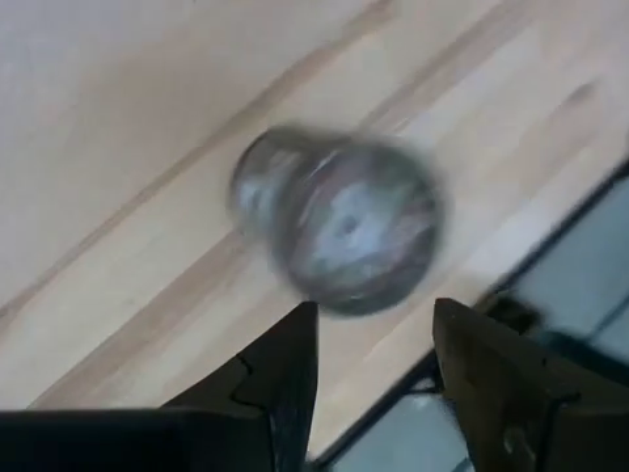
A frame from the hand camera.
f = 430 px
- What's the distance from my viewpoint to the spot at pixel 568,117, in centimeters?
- The depth is 32.3 centimeters.
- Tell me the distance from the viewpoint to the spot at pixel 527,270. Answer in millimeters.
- Its depth is about 357 millimeters.
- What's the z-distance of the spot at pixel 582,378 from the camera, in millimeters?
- Roughly 63 millimeters from the viewpoint.
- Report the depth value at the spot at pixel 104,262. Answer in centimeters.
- Looks like 22.1 centimeters.
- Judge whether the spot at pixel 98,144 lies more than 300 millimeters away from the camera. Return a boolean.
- false
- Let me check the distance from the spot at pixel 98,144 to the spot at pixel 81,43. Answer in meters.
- Around 0.044 meters.
